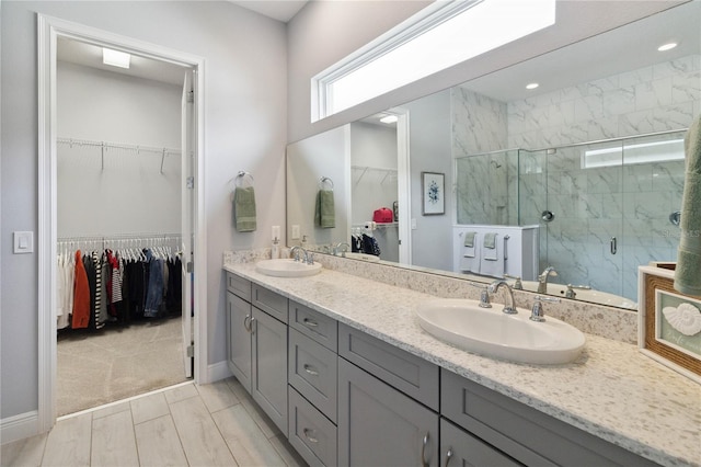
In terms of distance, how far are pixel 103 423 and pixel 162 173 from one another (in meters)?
2.84

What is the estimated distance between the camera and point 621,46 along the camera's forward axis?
1.10 m

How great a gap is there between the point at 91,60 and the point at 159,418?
3561 millimetres

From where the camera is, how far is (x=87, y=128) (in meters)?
3.55

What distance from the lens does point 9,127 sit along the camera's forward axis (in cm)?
179

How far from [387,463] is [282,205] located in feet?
6.77

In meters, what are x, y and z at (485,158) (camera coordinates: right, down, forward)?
(0.60, -0.33, 1.49)

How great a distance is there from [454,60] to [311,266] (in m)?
1.47

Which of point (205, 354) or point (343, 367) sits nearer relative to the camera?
point (343, 367)

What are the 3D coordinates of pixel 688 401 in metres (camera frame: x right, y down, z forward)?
(0.72, 0.36, 0.71)

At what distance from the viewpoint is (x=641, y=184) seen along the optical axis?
1048 mm

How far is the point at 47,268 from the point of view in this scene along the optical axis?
6.24 feet

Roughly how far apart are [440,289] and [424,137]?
79 cm

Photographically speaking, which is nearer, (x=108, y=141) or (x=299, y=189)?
(x=299, y=189)

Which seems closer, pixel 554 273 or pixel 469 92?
pixel 554 273

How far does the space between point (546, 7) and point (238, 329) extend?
240cm

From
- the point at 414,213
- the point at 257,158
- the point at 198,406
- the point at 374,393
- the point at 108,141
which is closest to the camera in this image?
the point at 374,393

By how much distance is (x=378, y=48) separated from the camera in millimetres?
2086

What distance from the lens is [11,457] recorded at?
1692 millimetres

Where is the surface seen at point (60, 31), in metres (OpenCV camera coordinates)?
(-1.67, -1.17, 1.93)

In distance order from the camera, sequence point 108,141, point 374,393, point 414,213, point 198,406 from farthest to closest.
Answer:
point 108,141 → point 198,406 → point 414,213 → point 374,393

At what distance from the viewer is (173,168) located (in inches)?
159

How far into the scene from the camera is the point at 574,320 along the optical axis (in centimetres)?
115
